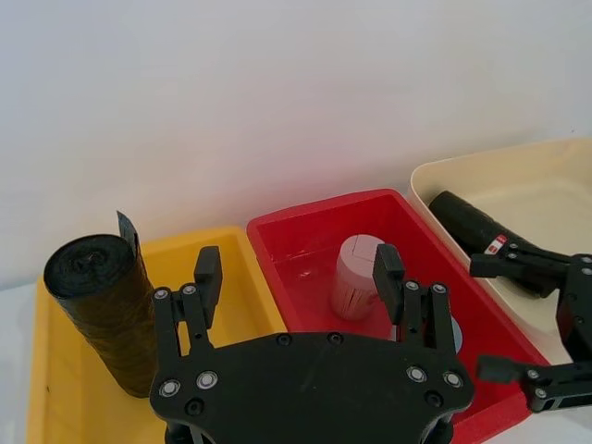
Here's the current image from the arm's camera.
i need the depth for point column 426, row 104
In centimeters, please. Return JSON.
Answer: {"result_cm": 43.9}
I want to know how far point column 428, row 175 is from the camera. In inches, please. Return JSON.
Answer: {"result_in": 18.8}
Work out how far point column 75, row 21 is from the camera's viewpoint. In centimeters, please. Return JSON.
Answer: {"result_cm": 25.4}
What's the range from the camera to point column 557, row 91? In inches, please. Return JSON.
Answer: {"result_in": 20.2}
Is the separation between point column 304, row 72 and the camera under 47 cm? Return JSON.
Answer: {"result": true}
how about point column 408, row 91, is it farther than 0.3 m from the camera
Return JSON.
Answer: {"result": true}
